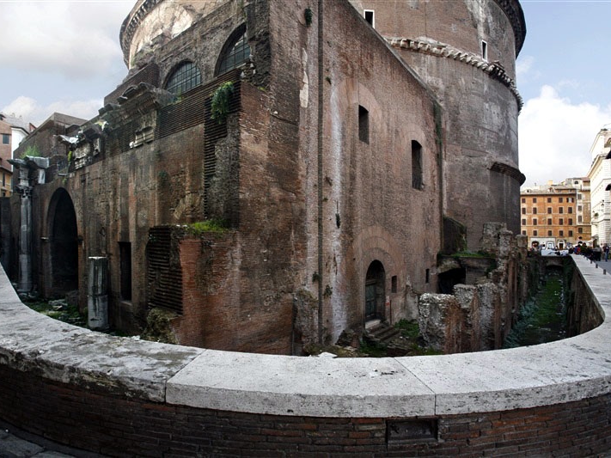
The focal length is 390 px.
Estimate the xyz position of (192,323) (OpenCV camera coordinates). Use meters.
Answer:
(-1.66, 1.39, 5.67)

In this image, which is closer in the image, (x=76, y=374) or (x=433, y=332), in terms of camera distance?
(x=76, y=374)

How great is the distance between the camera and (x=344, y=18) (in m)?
8.98

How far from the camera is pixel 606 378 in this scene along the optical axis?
243cm

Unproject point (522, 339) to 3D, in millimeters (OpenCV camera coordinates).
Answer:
(6444, 3292, 11785)

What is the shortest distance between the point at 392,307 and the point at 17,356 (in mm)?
9775

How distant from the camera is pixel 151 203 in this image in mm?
8551

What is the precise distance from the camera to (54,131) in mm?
16362

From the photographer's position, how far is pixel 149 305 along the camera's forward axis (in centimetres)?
612

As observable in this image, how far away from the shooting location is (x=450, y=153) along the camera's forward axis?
653 inches

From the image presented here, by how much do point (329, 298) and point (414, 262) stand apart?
17.5ft

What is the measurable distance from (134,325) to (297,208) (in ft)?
16.7

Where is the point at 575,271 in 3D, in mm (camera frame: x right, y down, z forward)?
(9337, 1491, 13823)

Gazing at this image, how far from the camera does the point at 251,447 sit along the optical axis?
2078mm

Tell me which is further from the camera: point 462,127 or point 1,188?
point 1,188

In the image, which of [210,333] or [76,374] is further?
[210,333]

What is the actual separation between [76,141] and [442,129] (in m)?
13.5

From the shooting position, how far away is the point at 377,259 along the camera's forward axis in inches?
412

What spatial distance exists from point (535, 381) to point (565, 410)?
0.25m

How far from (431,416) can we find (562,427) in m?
0.85

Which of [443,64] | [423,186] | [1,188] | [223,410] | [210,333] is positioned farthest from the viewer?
[1,188]

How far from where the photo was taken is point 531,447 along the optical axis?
7.34 ft

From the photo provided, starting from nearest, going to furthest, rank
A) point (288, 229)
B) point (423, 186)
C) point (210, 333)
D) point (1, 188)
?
point (210, 333) < point (288, 229) < point (423, 186) < point (1, 188)
